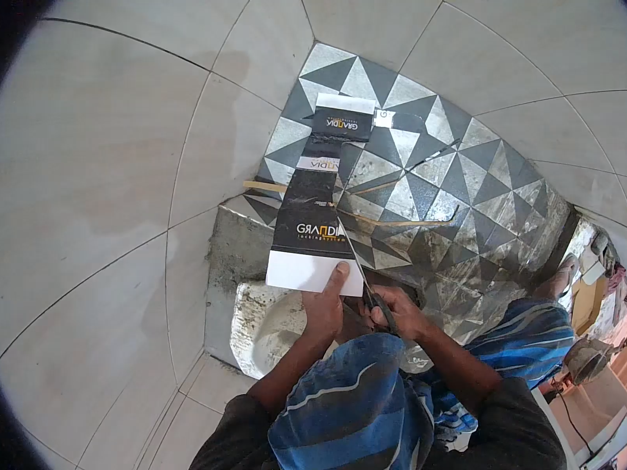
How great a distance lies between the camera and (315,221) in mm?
403

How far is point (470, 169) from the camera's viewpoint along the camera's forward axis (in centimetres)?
58.0

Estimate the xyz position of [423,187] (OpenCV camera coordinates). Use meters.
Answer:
(0.309, -0.137, 0.626)

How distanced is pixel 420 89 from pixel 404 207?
1.151ft

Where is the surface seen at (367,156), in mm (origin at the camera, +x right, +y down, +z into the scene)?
(144, -214, 621)

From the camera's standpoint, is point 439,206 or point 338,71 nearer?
point 338,71

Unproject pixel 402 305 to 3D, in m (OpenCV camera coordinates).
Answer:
(0.140, 0.114, 0.354)

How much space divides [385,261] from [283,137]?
42.5cm

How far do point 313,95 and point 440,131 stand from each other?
0.370 metres

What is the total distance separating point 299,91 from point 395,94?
0.265 m

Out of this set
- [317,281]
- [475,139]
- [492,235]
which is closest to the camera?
[317,281]

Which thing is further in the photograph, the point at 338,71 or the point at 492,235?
the point at 492,235

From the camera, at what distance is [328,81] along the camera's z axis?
56.6 centimetres

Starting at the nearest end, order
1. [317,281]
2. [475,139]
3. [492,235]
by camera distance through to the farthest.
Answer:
1. [317,281]
2. [475,139]
3. [492,235]

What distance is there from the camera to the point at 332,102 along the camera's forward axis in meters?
0.579

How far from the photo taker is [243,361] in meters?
0.644

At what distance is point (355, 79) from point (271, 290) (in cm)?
58.5

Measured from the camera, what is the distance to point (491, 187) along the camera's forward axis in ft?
1.920

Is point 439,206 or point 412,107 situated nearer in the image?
point 412,107

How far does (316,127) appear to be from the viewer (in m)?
0.598

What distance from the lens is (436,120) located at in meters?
0.555

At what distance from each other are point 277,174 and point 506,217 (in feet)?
2.430

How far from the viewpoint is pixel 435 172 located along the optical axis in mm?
606
